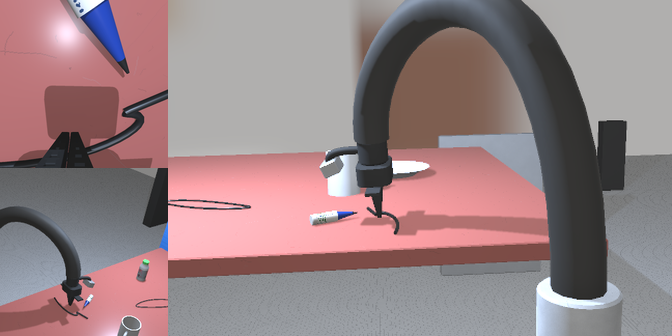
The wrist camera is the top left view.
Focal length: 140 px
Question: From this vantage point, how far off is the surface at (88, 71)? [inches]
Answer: 3.7 inches

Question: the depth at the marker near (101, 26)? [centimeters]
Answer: 6.9 centimeters

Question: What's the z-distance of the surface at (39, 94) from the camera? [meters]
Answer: 0.097 meters

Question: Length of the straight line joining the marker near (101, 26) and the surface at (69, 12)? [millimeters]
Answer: 22 millimeters

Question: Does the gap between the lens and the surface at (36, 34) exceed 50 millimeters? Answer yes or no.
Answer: yes

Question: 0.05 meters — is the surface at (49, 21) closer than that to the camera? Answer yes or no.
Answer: no

